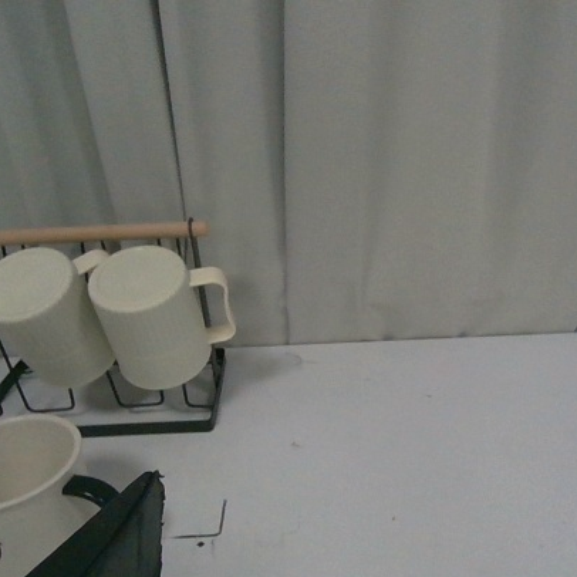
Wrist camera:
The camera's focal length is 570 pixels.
How far sideways must you move the gripper to be aligned with the rack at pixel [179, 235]? Round it. Tell me briefly. 0.13 m to the left, more or less.
Estimate the left/right move needed to align the gripper with the cup at pixel [148, 311]. Round it. Tell me briefly. Close to 0.14 m to the left.
Tell me the along-axis distance from the gripper's tips to the rack. Round it. Tell me briefly. 0.39 m ahead.
How far ahead of your fingertips is the cup at pixel [148, 311], counting only the way the gripper faces? Round it. Answer in a sentence. The cup at pixel [148, 311] is 0.30 m ahead.
Left/right offset of the small white mug at pixel [31, 294] with respect to the end effector? Round it. Tell me briefly. Around 0.23 m to the left.
How far does the arm still need to advance before the fingertips are even with the small white mug at pixel [31, 294]? Round it. Tell me briefly. Still 0.31 m.
